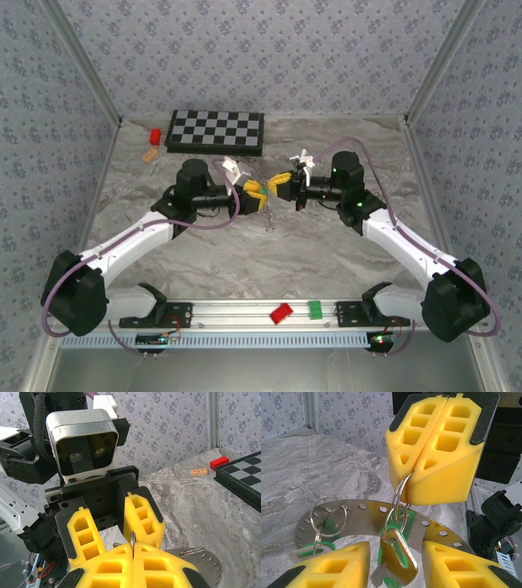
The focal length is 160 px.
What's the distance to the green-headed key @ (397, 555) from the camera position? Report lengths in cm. 8.4 centimeters
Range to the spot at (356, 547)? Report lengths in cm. 8.2 centimeters
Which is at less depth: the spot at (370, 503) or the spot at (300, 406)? The spot at (370, 503)
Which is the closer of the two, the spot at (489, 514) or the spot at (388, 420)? The spot at (489, 514)
